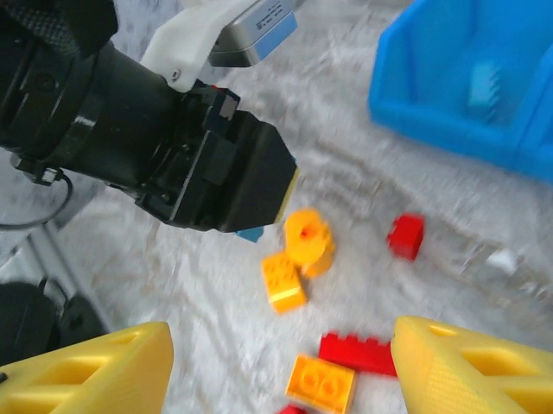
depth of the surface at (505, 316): 25.9 cm
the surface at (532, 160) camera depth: 27.3 cm
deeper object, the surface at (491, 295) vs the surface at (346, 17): the surface at (346, 17)
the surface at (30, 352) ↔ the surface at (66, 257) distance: 24.3 cm
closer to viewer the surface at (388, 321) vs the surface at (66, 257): the surface at (388, 321)
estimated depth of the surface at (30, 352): 27.5 cm
